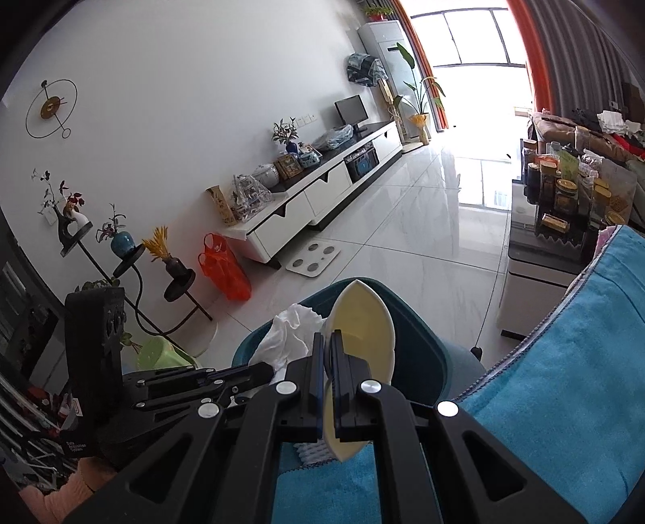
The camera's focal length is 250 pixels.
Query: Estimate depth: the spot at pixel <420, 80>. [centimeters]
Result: I'd say 213 cm.
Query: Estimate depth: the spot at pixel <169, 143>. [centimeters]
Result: I'd say 115 cm.
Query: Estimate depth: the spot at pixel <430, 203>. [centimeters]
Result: I'd say 157 cm.
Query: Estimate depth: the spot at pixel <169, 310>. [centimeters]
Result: I'd say 139 cm.
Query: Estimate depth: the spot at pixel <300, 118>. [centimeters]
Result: I'd say 177 cm.
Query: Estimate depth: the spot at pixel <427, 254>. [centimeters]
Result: I'd say 123 cm.
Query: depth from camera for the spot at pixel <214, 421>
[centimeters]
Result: Roughly 6 cm.
